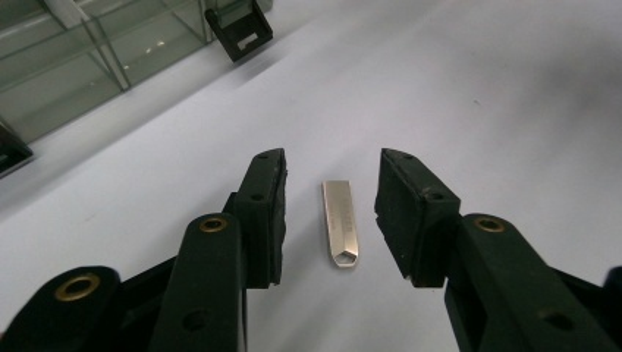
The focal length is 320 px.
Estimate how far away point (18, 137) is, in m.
0.12
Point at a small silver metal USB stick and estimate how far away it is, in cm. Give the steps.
Position in the image: (339, 223)
Edge pixels: (335, 181), (346, 267)
Size in the image = √((346 - 335)² + (267 - 181)²) = 87 px
Actual size ≈ 3.8 cm
Distance = focal length × actual size / size in the image = 320 × 3.8 / 87 = 14.0 cm
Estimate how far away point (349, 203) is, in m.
0.14
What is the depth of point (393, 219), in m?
0.09
